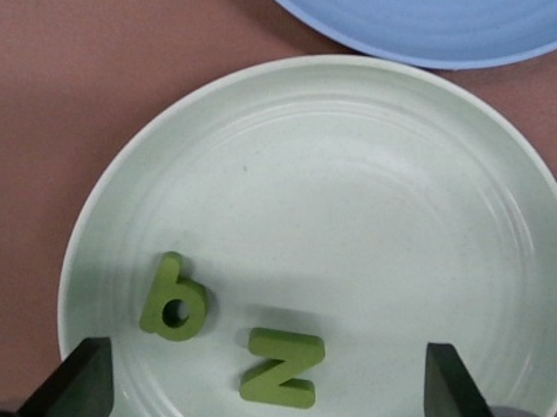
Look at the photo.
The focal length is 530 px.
Input: is the gripper right of the smooth green plate at (519,243)
Reply YES or NO.
Output: NO
Input: Give the along-axis distance from the fingertip plane to the smooth green plate at (519,243). Use a full sentence.
Output: Counting only the direction the gripper points, the smooth green plate at (519,243) is ahead of the jaw tips by 2.1 inches.
Input: Vertical offset of the smooth green plate at (519,243) w.r.t. gripper axis, gripper frame. Use a full sentence.
Output: In the end effector frame, the vertical misalignment between the approach axis and the smooth green plate at (519,243) is 1.0 inches up.
